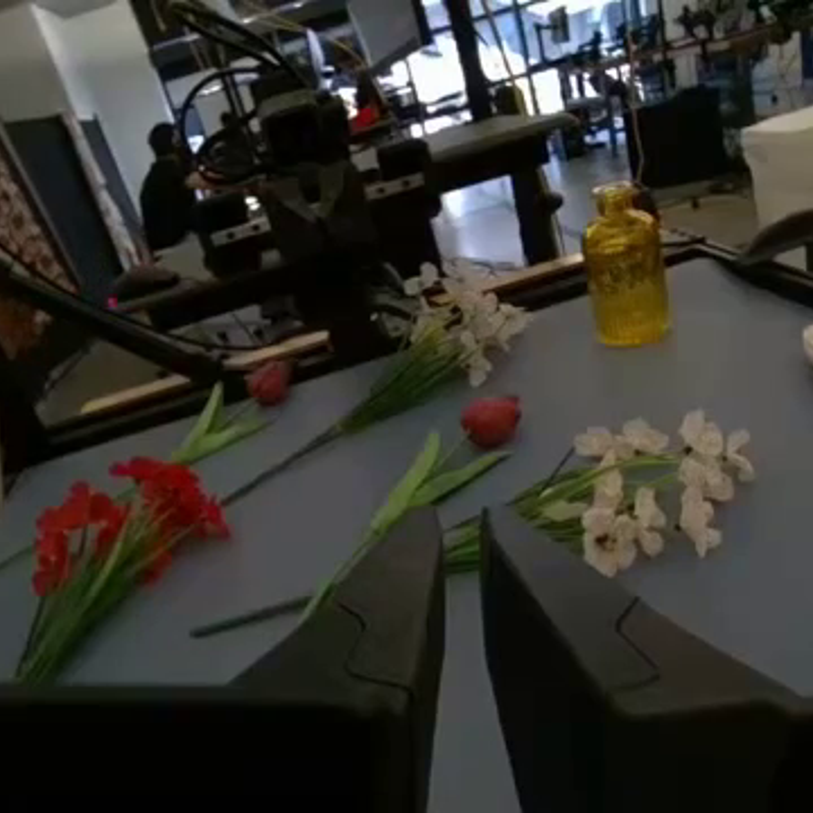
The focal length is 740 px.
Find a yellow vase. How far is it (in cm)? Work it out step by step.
Position in the image: (622, 238)
Endpoints: (616, 184), (634, 344)
Apparent size = sqrt((634 - 616)^2 + (344 - 184)^2) = 161 px
Physical size ≈ 13.0 cm
Depth = focal length * physical size / apparent size = 740 * 13.0 / 161 = 59.8 cm
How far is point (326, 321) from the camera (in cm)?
74.6
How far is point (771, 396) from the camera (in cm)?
47.7
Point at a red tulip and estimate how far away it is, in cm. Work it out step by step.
Position in the image: (491, 416)
Endpoints: (461, 425), (518, 420)
Apparent size = sqrt((518 - 461)^2 + (425 - 420)^2) = 57 px
Physical size ≈ 3.9 cm
Depth = focal length * physical size / apparent size = 740 * 3.9 / 57 = 50.6 cm
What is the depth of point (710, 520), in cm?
37.9
